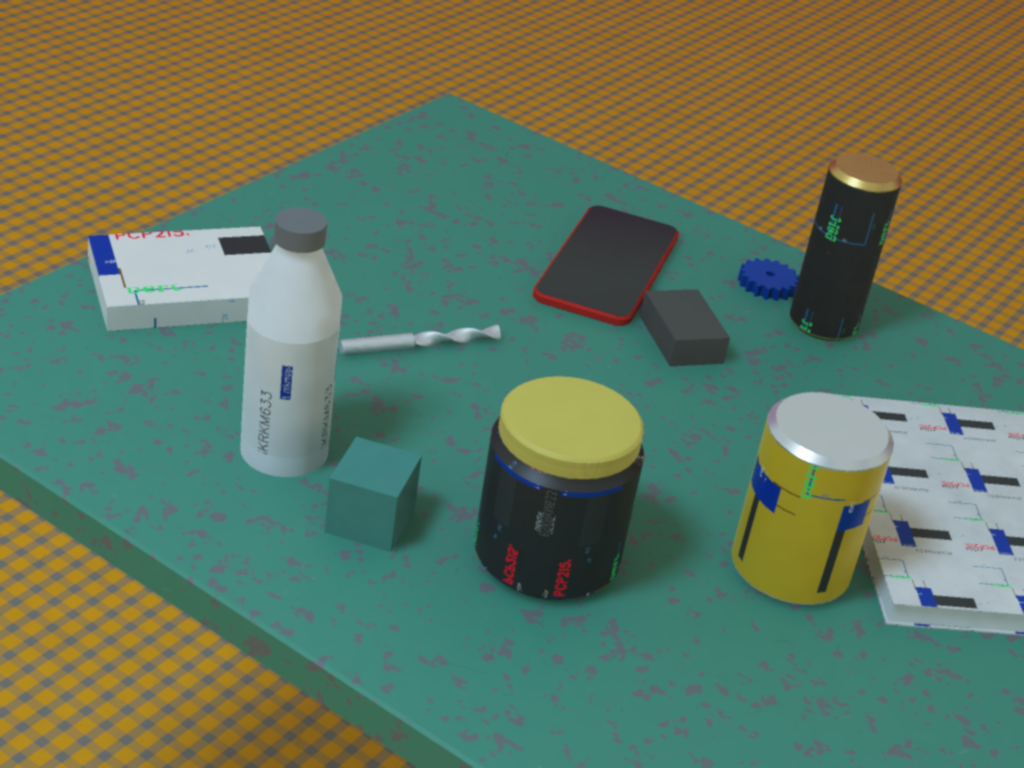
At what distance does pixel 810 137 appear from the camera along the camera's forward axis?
303.0cm

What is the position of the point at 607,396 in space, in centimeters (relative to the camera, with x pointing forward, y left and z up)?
(98.2, -5.5, -0.7)

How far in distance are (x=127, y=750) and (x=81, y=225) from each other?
3.336 ft

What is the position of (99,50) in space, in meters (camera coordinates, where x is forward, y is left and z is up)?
(2.932, 0.714, 0.577)

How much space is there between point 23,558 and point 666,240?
892 millimetres

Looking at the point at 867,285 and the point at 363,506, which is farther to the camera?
the point at 867,285

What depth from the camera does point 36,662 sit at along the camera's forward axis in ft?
5.700

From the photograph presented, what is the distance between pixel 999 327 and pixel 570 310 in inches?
58.56

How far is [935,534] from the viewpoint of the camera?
1.063 meters

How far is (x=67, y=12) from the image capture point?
3.042m

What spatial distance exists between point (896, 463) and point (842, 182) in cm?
21.1

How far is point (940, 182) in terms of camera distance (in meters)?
2.951

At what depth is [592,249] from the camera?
51.87 inches

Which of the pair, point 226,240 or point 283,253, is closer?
point 283,253

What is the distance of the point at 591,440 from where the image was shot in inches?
37.18

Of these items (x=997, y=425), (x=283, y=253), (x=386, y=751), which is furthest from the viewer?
(x=386, y=751)

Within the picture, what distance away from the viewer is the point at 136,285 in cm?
116.5
